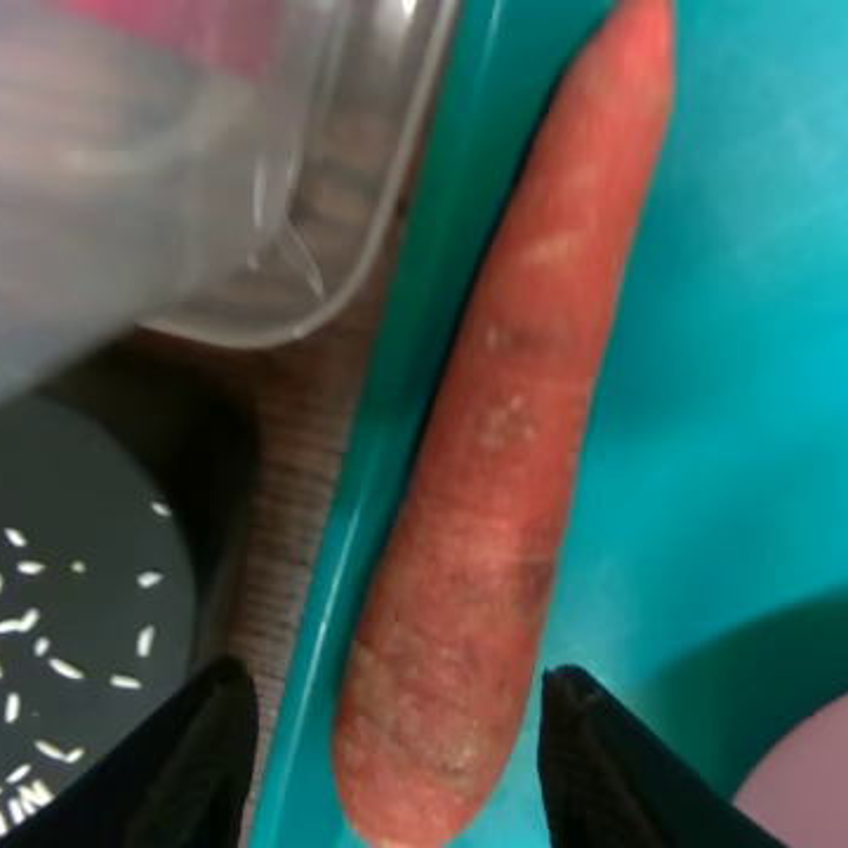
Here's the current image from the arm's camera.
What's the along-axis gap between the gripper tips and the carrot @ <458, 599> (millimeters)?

14

